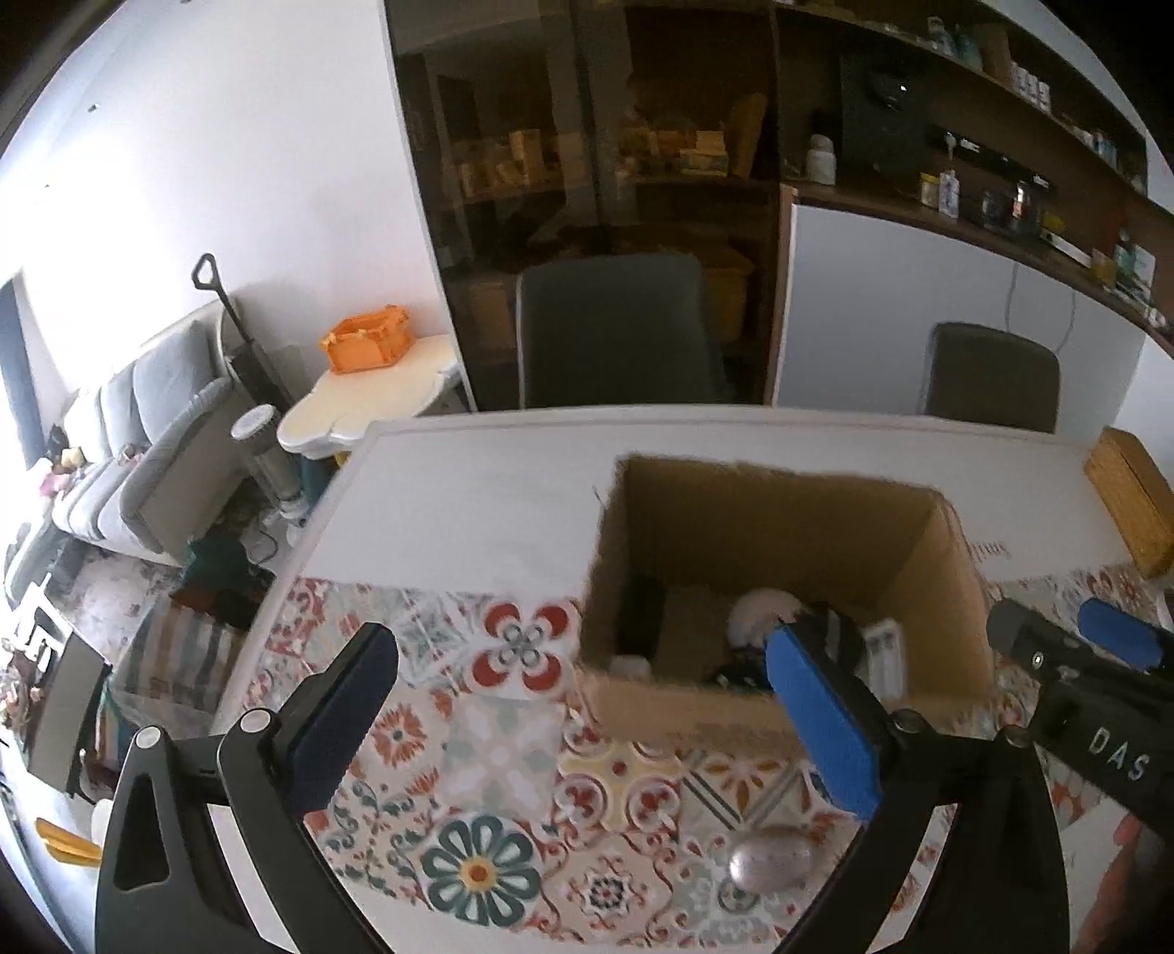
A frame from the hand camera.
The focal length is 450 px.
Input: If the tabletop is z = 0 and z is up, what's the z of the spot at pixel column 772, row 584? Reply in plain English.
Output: Its height is 1.2 inches.
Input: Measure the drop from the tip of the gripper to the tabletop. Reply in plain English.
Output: I'd estimate 9.0 inches.
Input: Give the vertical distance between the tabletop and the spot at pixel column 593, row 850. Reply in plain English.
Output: It's 0.0 inches up.
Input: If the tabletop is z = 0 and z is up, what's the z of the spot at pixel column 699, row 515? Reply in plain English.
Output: Its height is 4.2 inches.
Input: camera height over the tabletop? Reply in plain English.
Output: The camera is at 13.6 inches.
